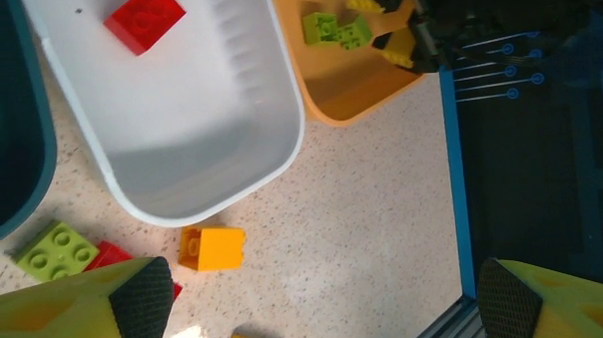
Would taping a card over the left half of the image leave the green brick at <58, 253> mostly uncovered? no
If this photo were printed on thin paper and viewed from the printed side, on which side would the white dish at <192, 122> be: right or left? left
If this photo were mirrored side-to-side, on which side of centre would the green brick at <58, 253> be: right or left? right
